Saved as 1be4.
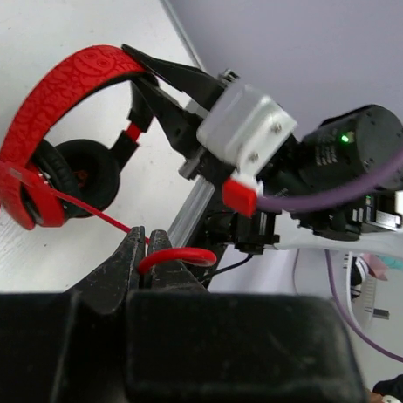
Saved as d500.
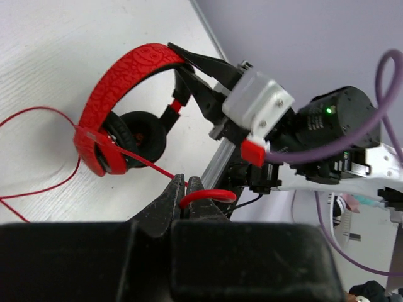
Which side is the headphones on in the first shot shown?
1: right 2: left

2: left

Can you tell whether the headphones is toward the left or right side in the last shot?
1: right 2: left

2: left

